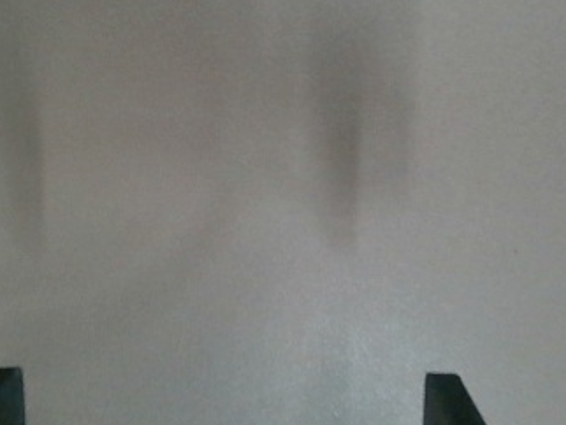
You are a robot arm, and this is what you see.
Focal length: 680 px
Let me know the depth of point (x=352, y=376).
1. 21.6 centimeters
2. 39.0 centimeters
1
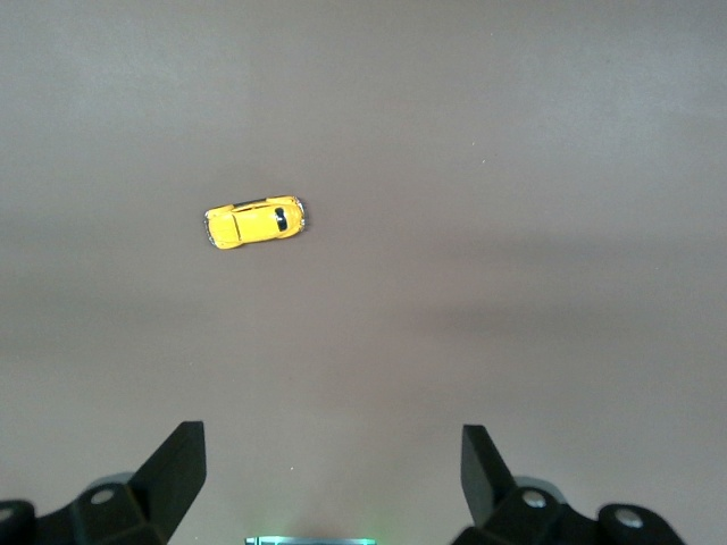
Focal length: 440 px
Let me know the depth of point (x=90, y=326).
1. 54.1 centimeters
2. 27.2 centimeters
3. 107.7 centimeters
1
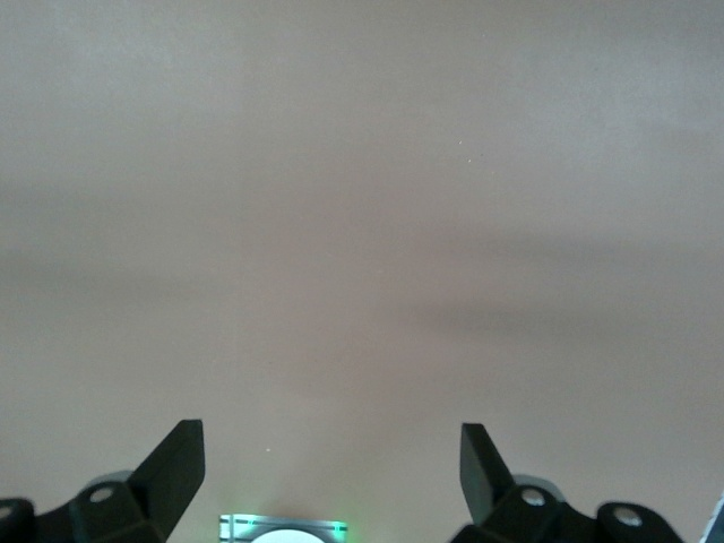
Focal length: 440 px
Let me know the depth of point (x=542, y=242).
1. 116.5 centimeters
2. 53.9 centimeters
2
